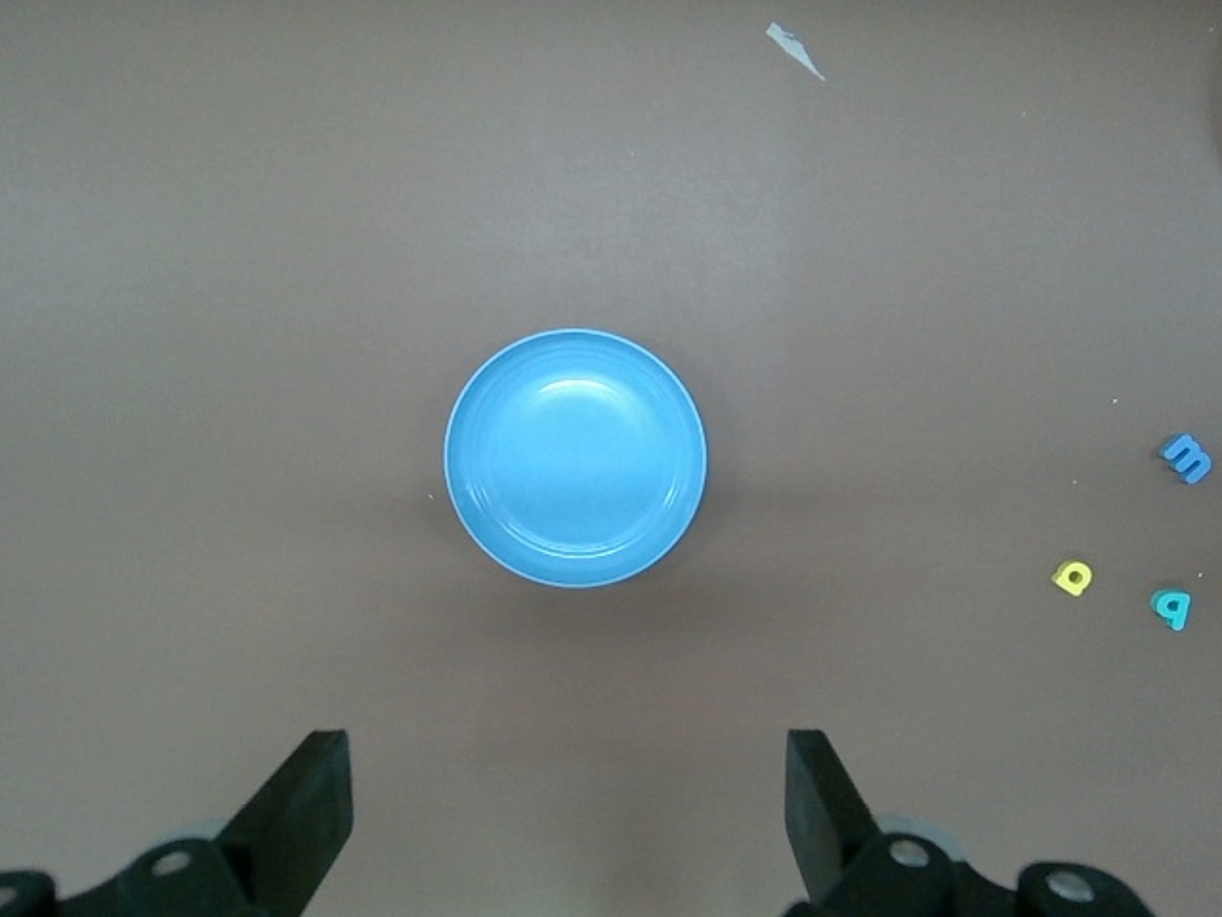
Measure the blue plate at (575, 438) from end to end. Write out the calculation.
Actual size ≈ 19.5 cm
Opposite edges: (445, 458), (705, 458)
Size in pixels = 705 - 445 = 260 px
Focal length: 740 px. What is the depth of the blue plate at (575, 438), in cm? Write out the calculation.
Depth = focal length · actual size / size in pixels = 740 · 19.5 / 260 = 55.5 cm
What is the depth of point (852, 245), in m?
0.55
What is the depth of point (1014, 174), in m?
0.54
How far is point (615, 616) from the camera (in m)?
0.60
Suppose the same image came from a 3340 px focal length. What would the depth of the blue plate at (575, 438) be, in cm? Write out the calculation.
Depth = focal length · actual size / size in pixels = 3340 · 19.5 / 260 = 250.5 cm
